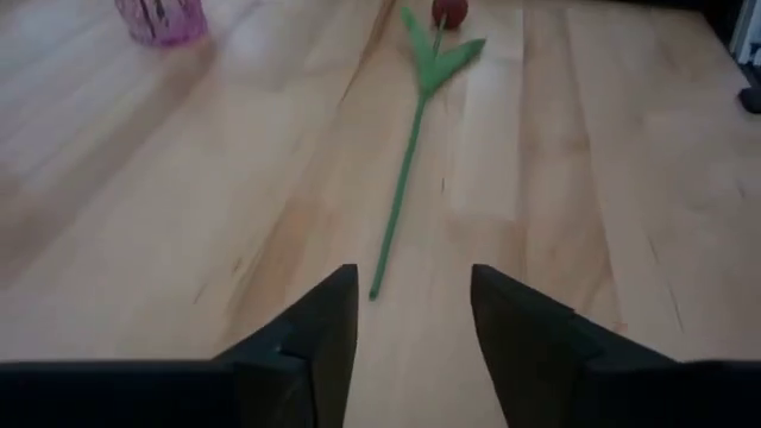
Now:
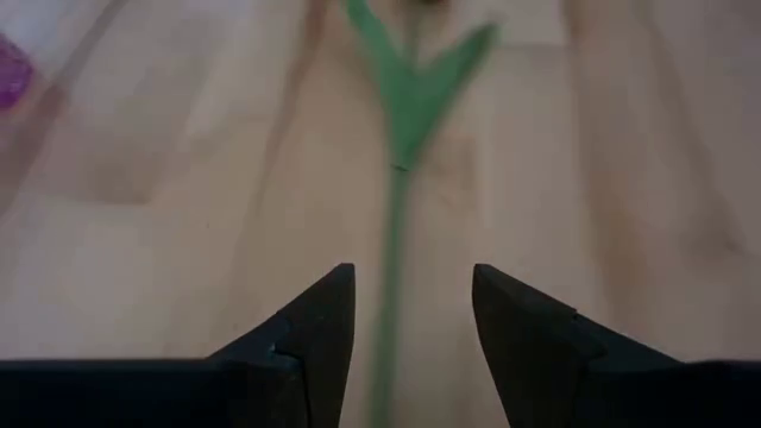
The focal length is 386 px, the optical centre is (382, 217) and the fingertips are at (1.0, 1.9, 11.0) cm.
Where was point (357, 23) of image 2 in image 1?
[408, 27]
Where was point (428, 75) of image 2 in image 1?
[446, 55]
